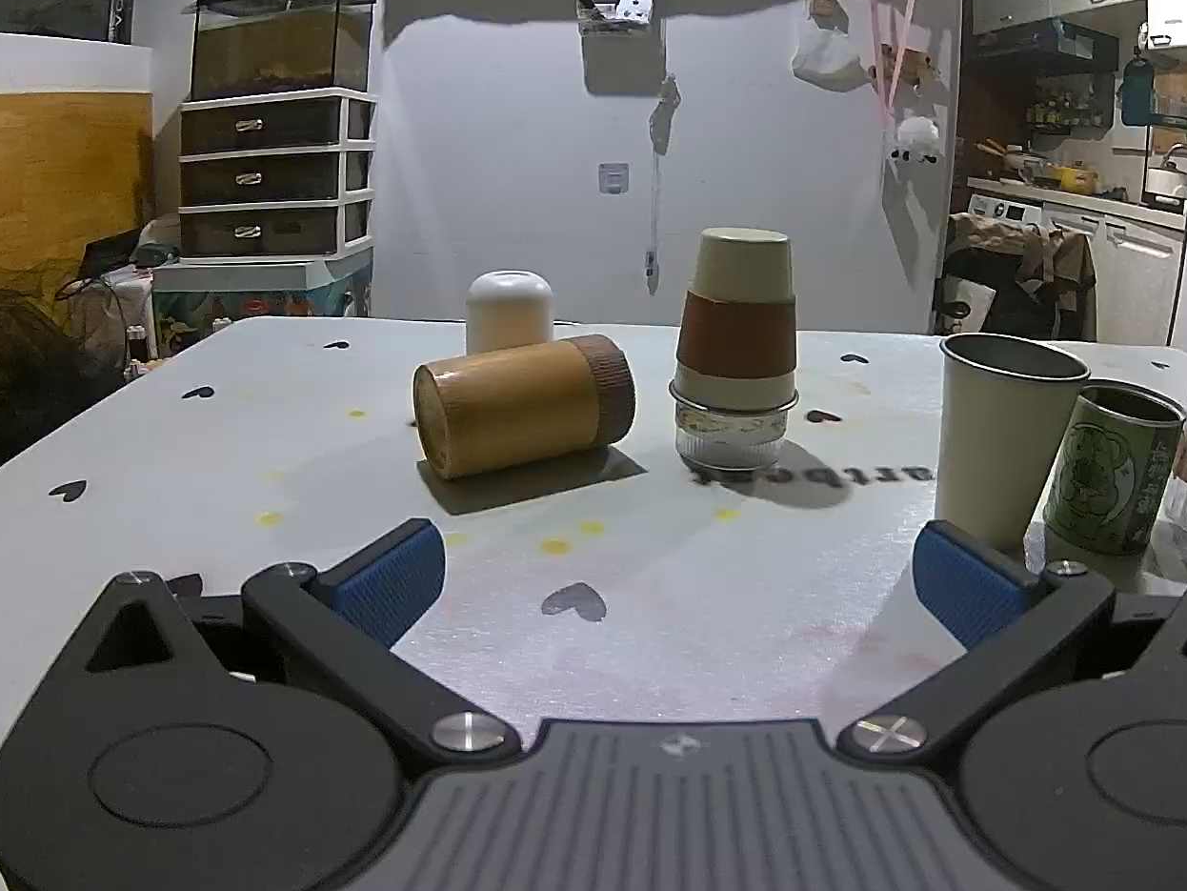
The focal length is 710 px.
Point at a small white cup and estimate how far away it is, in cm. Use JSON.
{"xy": [510, 309], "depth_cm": 44.9}
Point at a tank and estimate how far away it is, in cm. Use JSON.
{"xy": [280, 50], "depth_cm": 98.1}
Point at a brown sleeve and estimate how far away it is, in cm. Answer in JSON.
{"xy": [738, 323], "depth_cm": 41.3}
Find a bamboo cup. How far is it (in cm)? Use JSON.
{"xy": [524, 418], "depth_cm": 39.1}
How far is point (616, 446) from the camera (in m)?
0.458
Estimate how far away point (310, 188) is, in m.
1.021
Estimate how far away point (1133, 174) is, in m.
2.490
